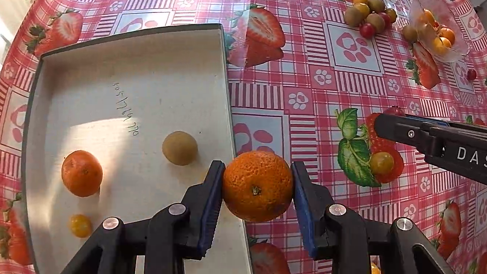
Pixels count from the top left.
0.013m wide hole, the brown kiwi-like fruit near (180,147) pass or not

No.

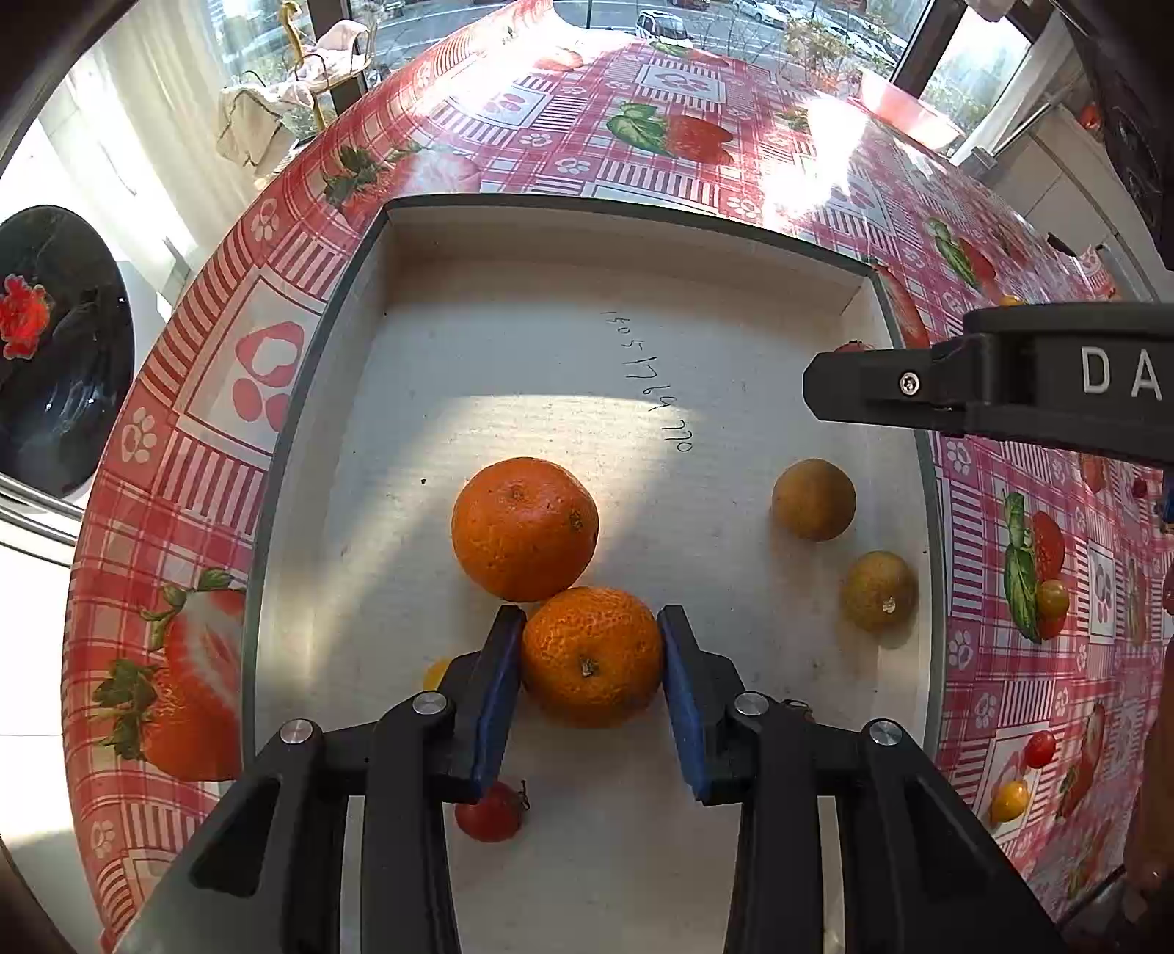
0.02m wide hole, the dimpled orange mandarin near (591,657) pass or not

No.

